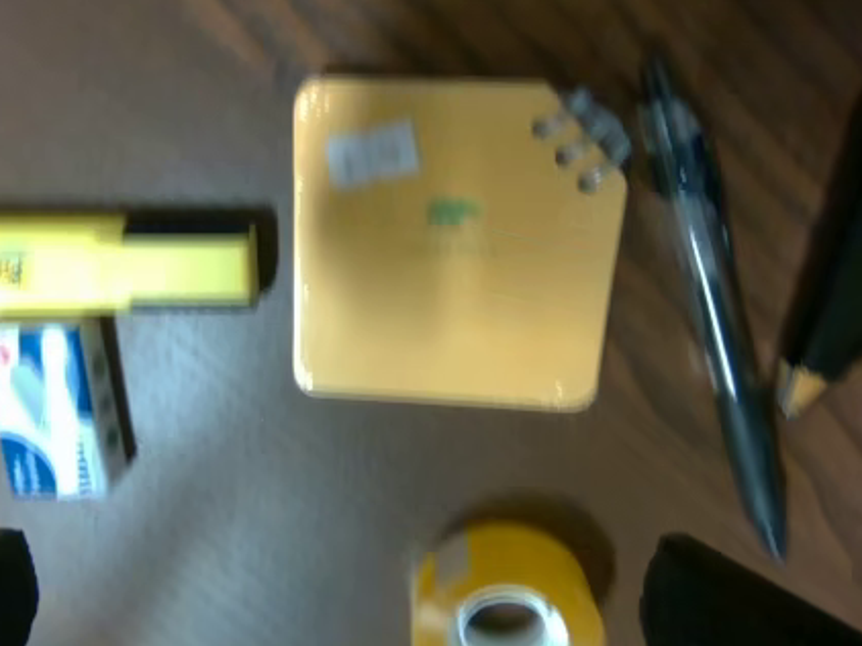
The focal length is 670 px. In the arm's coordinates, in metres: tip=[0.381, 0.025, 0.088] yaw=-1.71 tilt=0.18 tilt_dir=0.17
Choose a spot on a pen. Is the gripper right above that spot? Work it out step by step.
Pen: pixel (685, 174)
Going straight down, the gripper lands at: (348, 365)
Error right in the picture ≈ 0.081 m
Error up in the picture ≈ 0.051 m
Picture right, in the arm's axes = (cos(yaw), sin(yaw)) = (cos(-1.71), sin(-1.71)) = (-0.139, -0.990)
Picture up, in the arm's axes = (-sin(yaw), cos(yaw)) = (0.990, -0.139)
Move = error right × picture right + error up × picture up = 0.081 × (-0.139, -0.990) + 0.051 × (0.990, -0.139) = (0.039, -0.087) m
New position = tip + move = (0.381, 0.025) + (0.039, -0.087) = (0.420, -0.062) m
Distance to move = √(0.039² + (-0.087)²) = 0.095 m
Lined up (within 0.02 m)? 0.095 ≥ 0.02, so no
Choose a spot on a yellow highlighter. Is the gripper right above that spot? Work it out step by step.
Yellow highlighter: pixel (50, 266)
Going straight down, the gripper lands at: (348, 365)
Error right in the picture ≈ -0.078 m
Error up in the picture ≈ 0.025 m
Picture right, in the arm's axes = (cos(yaw), sin(yaw)) = (cos(-1.71), sin(-1.71)) = (-0.139, -0.990)
Picture up, in the arm's axes = (-sin(yaw), cos(yaw)) = (0.990, -0.139)
Move = error right × picture right + error up × picture up = -0.078 × (-0.139, -0.990) + 0.025 × (0.990, -0.139) = (0.036, 0.074) m
New position = tip + move = (0.381, 0.025) + (0.036, 0.074) = (0.417, 0.099) m
Distance to move = √(0.036² + 0.074²) = 0.082 m
Lined up (within 0.02 m)? 0.082 ≥ 0.02, so no
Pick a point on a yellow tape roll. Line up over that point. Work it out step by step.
Yellow tape roll: pixel (507, 636)
Going straight down, the gripper lands at: (348, 365)
Error right in the picture ≈ 0.050 m
Error up in the picture ≈ -0.088 m
Picture right, in the arm's axes = (cos(yaw), sin(yaw)) = (cos(-1.71), sin(-1.71)) = (-0.139, -0.990)
Picture up, in the arm's axes = (-sin(yaw), cos(yaw)) = (0.990, -0.139)
Move = error right × picture right + error up × picture up = 0.050 × (-0.139, -0.990) + (-0.088) × (0.990, -0.139) = (-0.094, -0.037) m
New position = tip + move = (0.381, 0.025) + (-0.094, -0.037) = (0.287, -0.012) m
Distance to move = √((-0.094)² + (-0.037)²) = 0.101 m
Lined up already (within 0.02 m)? 0.101 ≥ 0.02, so no
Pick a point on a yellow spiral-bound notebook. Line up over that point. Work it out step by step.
Yellow spiral-bound notebook: pixel (458, 180)
Going straight down, the gripper lands at: (348, 365)
Error right in the picture ≈ 0.025 m
Error up in the picture ≈ 0.049 m
Picture right, in the arm's axes = (cos(yaw), sin(yaw)) = (cos(-1.71), sin(-1.71)) = (-0.139, -0.990)
Picture up, in the arm's axes = (-sin(yaw), cos(yaw)) = (0.990, -0.139)
Move = error right × picture right + error up × picture up = 0.025 × (-0.139, -0.990) + 0.049 × (0.990, -0.139) = (0.045, -0.032) m
New position = tip + move = (0.381, 0.025) + (0.045, -0.032) = (0.426, -0.007) m
Distance to move = √(0.045² + (-0.032)²) = 0.055 m
Lined up already (within 0.02 m)? 0.055 ≥ 0.02, so no
